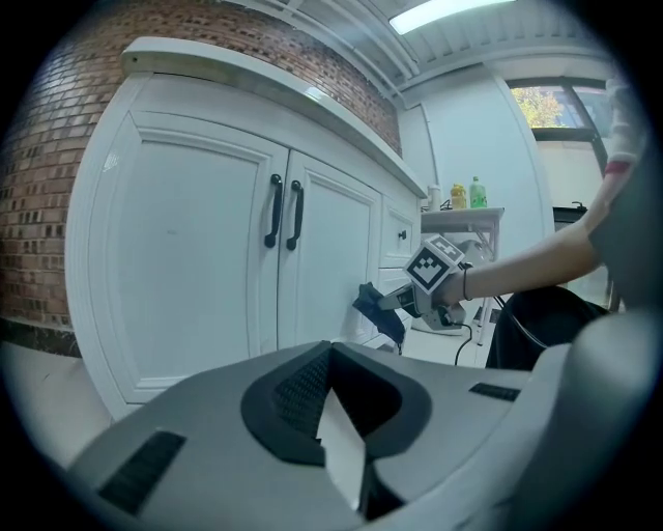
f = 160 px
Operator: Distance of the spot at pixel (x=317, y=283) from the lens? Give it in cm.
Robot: 32.0 cm
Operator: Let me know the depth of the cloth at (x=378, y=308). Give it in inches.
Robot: 13.4 in
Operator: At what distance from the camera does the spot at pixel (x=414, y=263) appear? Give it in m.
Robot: 0.241 m
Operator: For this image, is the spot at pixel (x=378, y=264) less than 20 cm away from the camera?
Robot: no
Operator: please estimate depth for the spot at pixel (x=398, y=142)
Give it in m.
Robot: 1.547 m
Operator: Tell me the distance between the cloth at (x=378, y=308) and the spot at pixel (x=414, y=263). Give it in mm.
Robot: 146 mm
